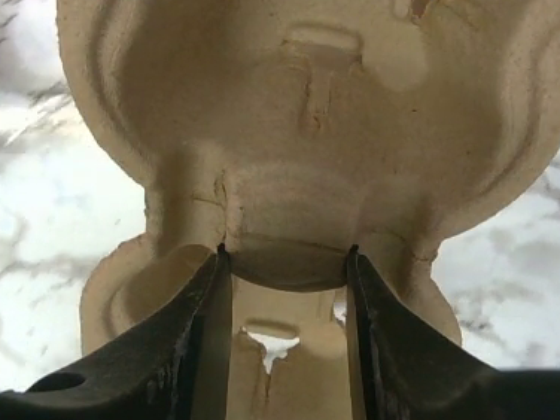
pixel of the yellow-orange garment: Not found.
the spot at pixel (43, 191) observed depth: 325 mm.
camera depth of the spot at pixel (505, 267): 307 mm.
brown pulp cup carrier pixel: (358, 20)
